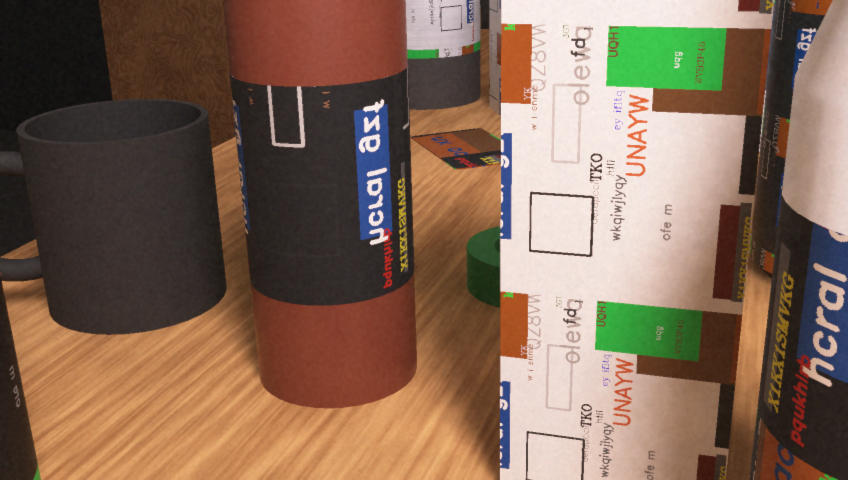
1. Judge whether the card at (463, 147) lies more than 2000 millimeters away from the camera. Write 1 for yes and 0 for no.
0
2. Judge whether point (239, 328) lies more than 200 millimeters away from the camera. Write 1 for yes and 0 for no.
1
3. Judge whether point (558, 332) lies more than 700 millimeters away from the camera. Write 1 for yes and 0 for no.
0
